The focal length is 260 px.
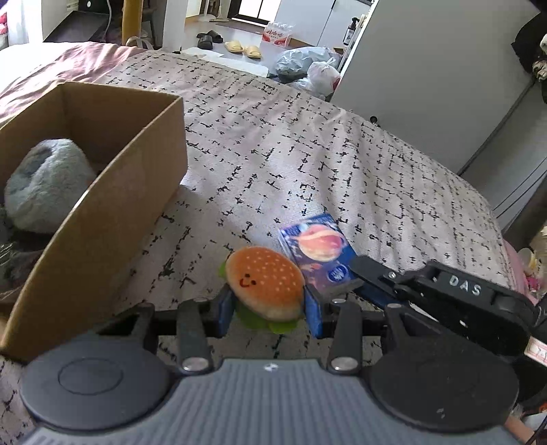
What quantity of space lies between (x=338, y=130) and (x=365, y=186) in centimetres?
12.0

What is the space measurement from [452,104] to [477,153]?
349 mm

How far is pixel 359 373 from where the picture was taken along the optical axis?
0.186 ft

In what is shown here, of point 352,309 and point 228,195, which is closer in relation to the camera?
point 352,309

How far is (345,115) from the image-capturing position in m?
0.40

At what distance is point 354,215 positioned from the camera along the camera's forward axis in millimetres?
277

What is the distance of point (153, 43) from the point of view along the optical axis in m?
1.15

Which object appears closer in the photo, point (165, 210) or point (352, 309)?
point (352, 309)

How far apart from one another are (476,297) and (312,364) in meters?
0.11

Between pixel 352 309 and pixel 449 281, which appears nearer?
pixel 352 309

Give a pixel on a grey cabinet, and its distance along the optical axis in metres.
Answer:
(427, 75), 0.928 metres

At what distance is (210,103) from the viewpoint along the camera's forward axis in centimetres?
33.4

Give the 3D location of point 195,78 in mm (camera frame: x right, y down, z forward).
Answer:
(-128, -258, 369)

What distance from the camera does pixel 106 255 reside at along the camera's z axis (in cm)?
12.4

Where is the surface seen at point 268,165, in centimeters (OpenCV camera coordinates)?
(-0.2, -7.4, 29.0)

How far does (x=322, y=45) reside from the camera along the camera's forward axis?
6.282 feet

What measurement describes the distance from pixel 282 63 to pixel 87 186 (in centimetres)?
153.1

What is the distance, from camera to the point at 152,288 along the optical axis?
6.82 inches
